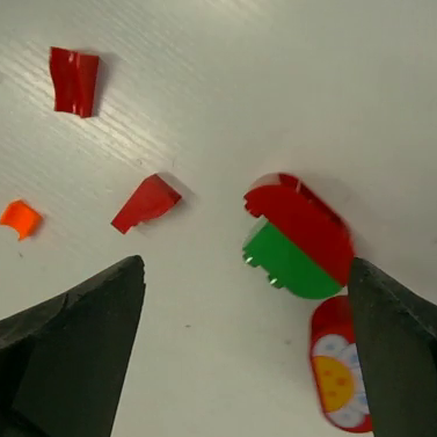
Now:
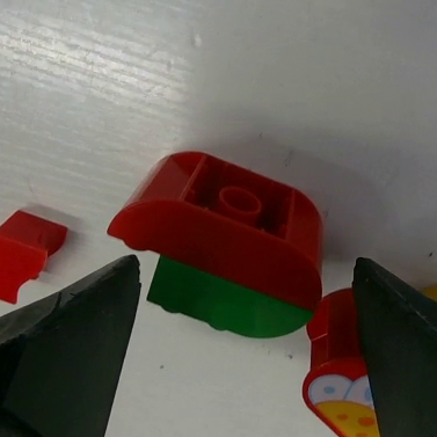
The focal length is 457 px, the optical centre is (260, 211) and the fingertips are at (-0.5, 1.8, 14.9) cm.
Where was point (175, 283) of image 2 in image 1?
[267, 243]
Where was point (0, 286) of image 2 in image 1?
[122, 218]
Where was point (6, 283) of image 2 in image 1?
[128, 217]
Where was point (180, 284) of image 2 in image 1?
[269, 245]
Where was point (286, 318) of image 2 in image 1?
[325, 286]
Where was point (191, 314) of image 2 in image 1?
[266, 268]
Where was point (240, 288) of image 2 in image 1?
[306, 258]
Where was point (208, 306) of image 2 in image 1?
[279, 266]
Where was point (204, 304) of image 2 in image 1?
[277, 263]
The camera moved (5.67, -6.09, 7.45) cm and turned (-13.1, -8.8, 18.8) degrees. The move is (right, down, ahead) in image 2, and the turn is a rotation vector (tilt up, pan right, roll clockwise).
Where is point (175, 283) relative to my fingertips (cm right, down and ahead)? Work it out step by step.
Same point in image 1: (267, 243)
Lens distortion: small
Corrected for the turn = (267, 243) rotated by (13.1, 8.8, -18.8) degrees = (330, 123)
Shift in y = 123 − 283 = -160 px
Pixels from centre = 123 − 211 = -88 px
Depth = (focal length × move down − pixels from centre × move ahead) ÷ shift = (457 × (-6.09) − (-88) × 7.45) ÷ (-160) = (-2783.13 − (-655.6)) ÷ (-160) = -2127.53 ÷ (-160) = 13.3 cm
Right of the camera = (x − centre x) × depth ÷ focal length = (175 − 260) × 13.3 ÷ 457 = -2.5 cm
Down from the camera = (y − centre y) × depth ÷ focal length = (283 − 211) × 13.3 ÷ 457 = 2.1 cm
From the fingertips = (right, down, depth) − fingertips = (-2.5, 2.1, 13.3) − (-0.5, 1.8, 14.9) = (-2.0, 0.3, -1.6) cm
If I closed now, would that point be between the fingertips? maybe
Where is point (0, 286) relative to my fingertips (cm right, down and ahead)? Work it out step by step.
Same point in image 1: (122, 218)
Lens distortion: small
Corrected for the turn = (122, 218) rotated by (13.1, 8.8, -18.8) degrees = (186, 148)
Shift in x = 186 − 0 = 186 px
Pixels from centre = 186 − 260 = -74 px
Depth = (focal length × move right − pixels from centre × move ahead) ÷ shift = (457 × 5.67 − (-74) × 7.45) ÷ 186 = (2591.19 − (-551.3)) ÷ 186 = 3142.49 ÷ 186 = 16.9 cm
Right of the camera = (x − centre x) × depth ÷ focal length = (0 − 260) × 16.9 ÷ 457 = -9.6 cm
Down from the camera = (y − centre y) × depth ÷ focal length = (286 − 211) × 16.9 ÷ 457 = 2.8 cm
From the fingertips = (right, down, depth) − fingertips = (-9.6, 2.8, 16.9) − (-0.5, 1.8, 14.9) = (-9.1, 1.0, 2.0) cm
If I closed now, would that point be between the fingertips? no
